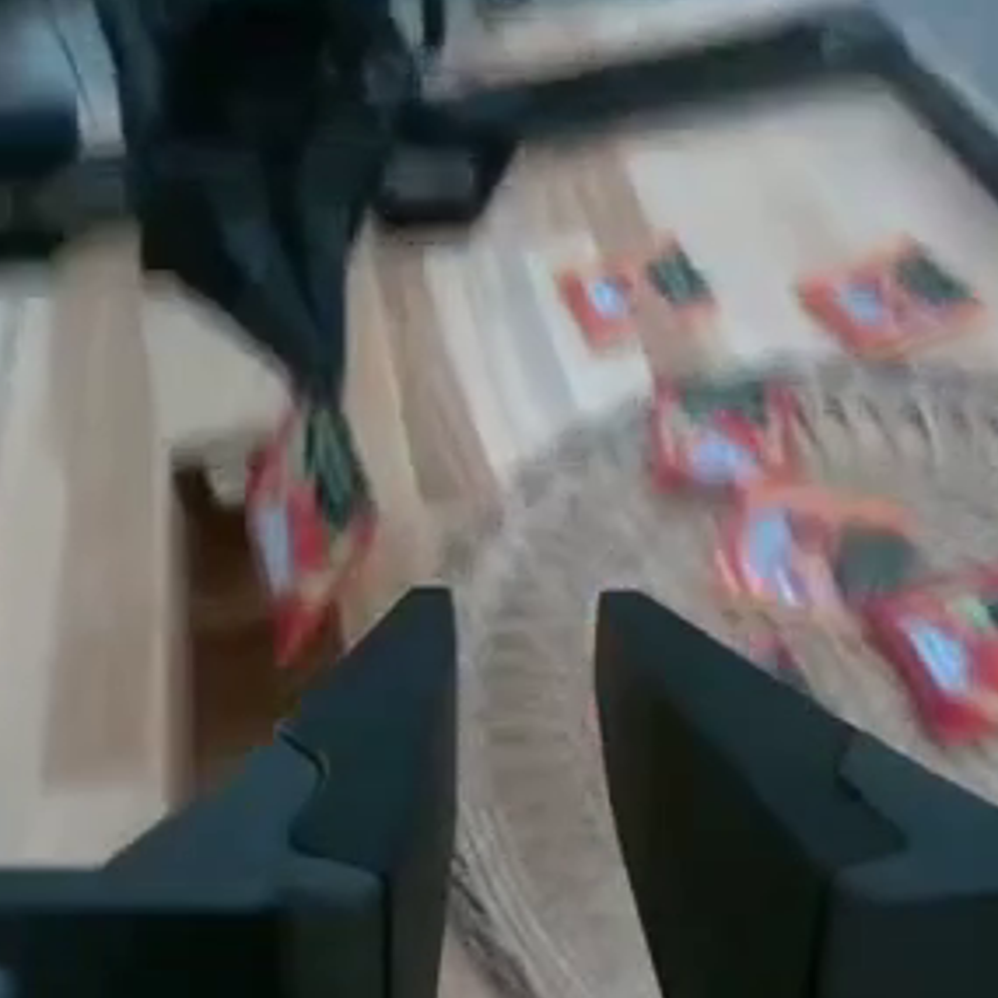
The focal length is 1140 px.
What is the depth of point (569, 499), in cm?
53.4
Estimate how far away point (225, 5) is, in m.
0.321
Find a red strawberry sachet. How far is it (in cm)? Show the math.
Position in the image: (309, 506)
Edges: (290, 416), (332, 615)
Size in pixels = √((332 - 290)² + (615 - 416)²) = 203 px
Actual size ≈ 6.3 cm
Depth = focal length × actual size / size in pixels = 1140 × 6.3 / 203 = 35.4 cm
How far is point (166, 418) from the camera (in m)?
0.615
